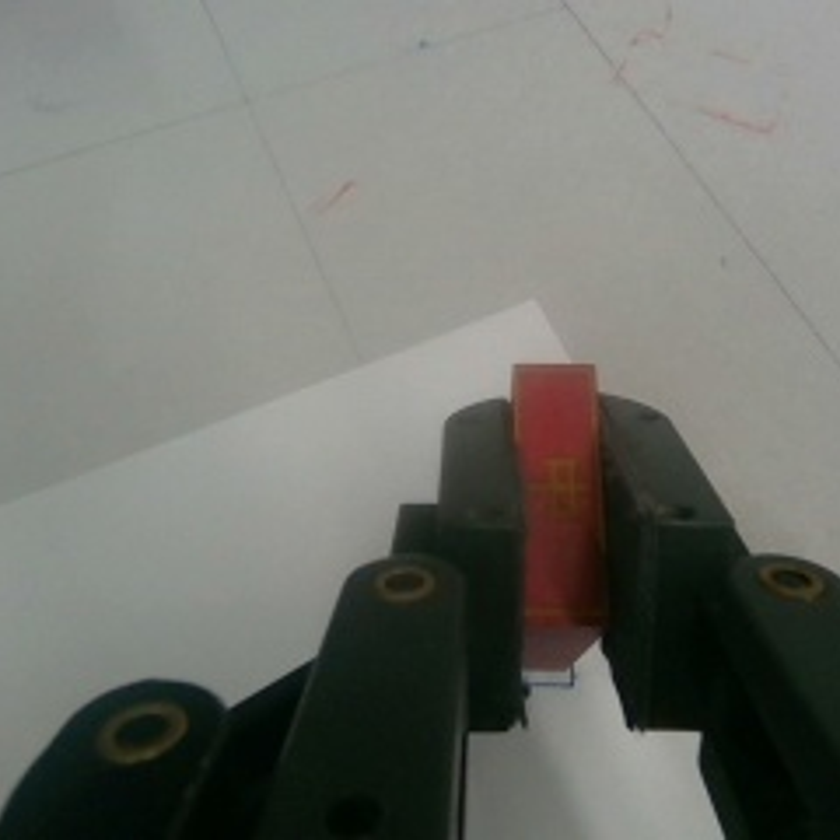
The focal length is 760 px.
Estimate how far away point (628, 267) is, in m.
0.171
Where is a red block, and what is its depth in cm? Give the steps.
Pixel: (558, 425)
Edges: (553, 364), (567, 668)
Size in pixels = √((567 − 553)² + (668 − 364)²) = 304 px
Actual size ≈ 4.0 cm
Depth = focal length × actual size ÷ size in pixels = 760 × 4.0 ÷ 304 = 10.0 cm
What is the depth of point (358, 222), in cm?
17.6
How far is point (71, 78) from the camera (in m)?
0.197
